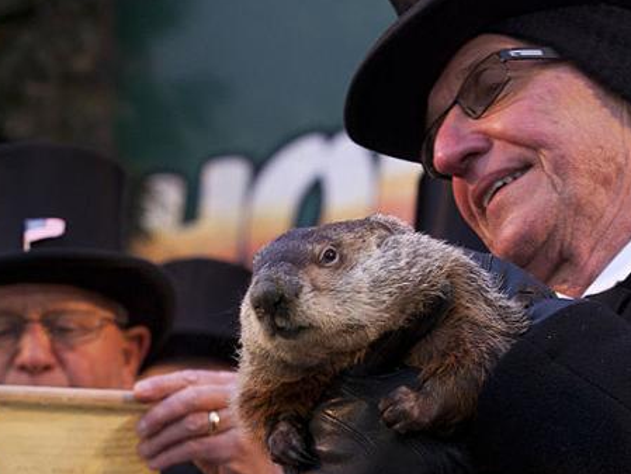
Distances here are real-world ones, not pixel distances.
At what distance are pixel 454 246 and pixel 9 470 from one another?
4.44ft

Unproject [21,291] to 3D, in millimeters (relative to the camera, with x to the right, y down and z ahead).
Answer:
(-738, 137, 4380)

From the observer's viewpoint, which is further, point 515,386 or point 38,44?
point 38,44

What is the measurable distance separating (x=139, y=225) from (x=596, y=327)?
252 inches

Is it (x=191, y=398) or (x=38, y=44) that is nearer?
(x=191, y=398)

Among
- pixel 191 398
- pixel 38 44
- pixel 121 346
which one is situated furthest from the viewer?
pixel 38 44

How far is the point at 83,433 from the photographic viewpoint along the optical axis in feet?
11.0

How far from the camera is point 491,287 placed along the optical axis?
2318 mm

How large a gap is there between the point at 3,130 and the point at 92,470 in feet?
16.9

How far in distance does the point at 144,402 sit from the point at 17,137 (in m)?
5.00

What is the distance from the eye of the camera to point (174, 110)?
8.78m

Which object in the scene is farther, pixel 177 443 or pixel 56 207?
pixel 56 207

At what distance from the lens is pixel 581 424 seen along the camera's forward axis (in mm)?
2035

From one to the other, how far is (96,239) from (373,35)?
420 centimetres

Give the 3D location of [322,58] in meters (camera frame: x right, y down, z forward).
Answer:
(0.03, -0.87, 8.63)

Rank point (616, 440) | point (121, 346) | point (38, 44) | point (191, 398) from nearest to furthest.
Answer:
point (616, 440) < point (191, 398) < point (121, 346) < point (38, 44)

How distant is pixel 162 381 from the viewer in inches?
128

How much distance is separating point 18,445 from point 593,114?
1.36 meters

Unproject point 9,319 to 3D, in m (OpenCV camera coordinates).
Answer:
(-0.76, 0.21, 4.34)

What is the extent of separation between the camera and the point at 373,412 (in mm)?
2189

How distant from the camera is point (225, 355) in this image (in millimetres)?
5169

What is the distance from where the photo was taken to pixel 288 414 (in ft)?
7.59

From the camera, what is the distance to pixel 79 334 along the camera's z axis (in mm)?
4351
